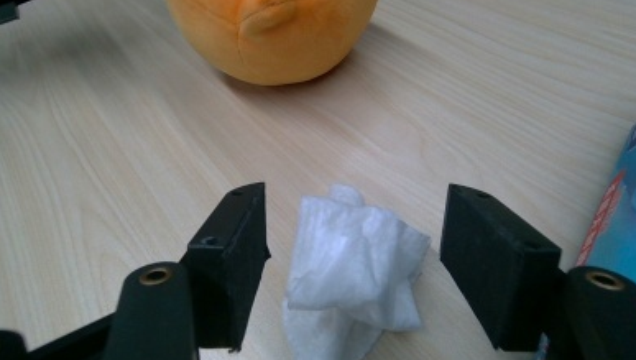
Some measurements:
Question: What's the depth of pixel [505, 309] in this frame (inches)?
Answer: 2.7 in.

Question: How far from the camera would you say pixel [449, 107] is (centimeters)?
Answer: The depth is 23.0 cm.

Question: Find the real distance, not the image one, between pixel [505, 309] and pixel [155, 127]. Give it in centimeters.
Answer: About 24.5 cm, straight-line.

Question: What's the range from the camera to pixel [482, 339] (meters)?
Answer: The camera is 0.145 m from pixel [482, 339].

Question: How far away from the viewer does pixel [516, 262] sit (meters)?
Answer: Looks like 0.066 m.

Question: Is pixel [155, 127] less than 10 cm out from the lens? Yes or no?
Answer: no

